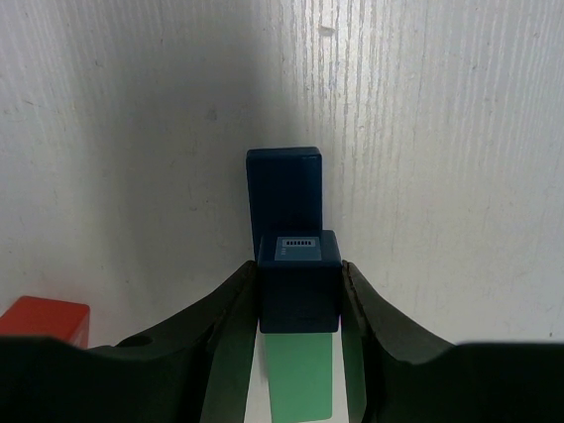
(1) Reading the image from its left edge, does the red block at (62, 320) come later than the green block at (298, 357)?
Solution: no
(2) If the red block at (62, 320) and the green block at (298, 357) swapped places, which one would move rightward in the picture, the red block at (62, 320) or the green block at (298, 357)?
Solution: the red block
